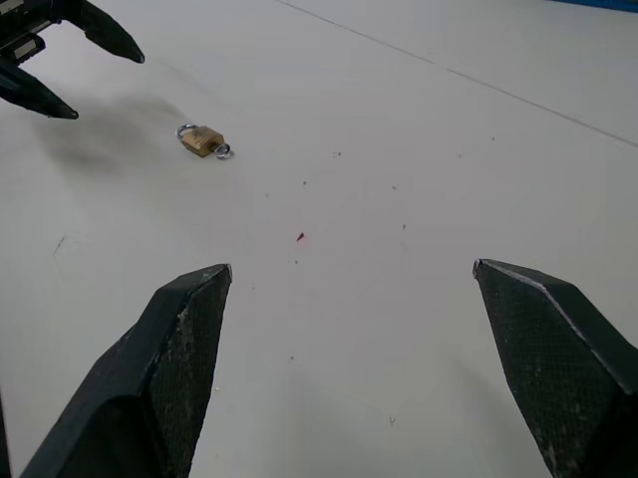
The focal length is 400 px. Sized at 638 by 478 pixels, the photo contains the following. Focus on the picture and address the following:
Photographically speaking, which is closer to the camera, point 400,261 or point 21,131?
point 400,261

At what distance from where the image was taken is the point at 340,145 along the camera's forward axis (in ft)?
0.931

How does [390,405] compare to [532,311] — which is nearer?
[532,311]

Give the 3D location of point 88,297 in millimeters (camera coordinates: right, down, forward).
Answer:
(-125, 32, 213)

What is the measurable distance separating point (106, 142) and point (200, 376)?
0.978 ft

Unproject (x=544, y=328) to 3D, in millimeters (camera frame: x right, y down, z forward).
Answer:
(42, 16, 72)

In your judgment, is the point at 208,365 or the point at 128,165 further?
the point at 128,165

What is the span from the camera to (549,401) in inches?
2.76

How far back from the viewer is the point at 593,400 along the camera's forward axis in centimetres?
6.0

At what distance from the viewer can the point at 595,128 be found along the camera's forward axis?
27.3cm

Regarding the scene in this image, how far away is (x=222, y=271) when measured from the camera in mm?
96

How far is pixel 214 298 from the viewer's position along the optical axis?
0.089 metres

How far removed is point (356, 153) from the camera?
27.5 cm

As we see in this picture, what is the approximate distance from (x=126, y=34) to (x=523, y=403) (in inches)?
13.60

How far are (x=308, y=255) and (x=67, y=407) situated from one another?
0.163m

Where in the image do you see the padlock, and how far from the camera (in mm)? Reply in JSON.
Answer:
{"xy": [203, 141], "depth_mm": 287}

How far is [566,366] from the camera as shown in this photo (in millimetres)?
66

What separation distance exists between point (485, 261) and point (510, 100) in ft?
0.866
